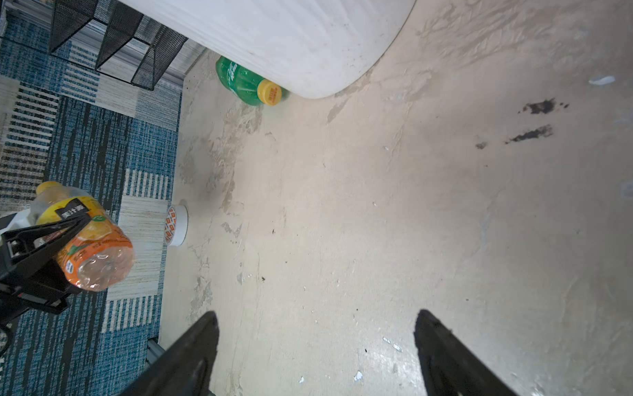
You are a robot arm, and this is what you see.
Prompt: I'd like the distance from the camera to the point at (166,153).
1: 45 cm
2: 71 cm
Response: 2: 71 cm

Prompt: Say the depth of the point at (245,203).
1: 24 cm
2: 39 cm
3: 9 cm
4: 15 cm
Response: 2: 39 cm

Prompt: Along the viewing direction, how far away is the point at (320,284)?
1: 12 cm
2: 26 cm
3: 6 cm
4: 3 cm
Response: 2: 26 cm

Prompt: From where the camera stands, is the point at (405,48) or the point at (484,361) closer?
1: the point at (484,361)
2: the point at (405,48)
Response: 1: the point at (484,361)

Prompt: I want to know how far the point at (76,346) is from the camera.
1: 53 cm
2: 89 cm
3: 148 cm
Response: 1: 53 cm

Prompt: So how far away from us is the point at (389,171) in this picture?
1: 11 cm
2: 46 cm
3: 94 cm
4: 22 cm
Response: 4: 22 cm

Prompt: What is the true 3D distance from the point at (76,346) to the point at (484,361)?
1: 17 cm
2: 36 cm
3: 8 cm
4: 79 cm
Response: 4: 79 cm

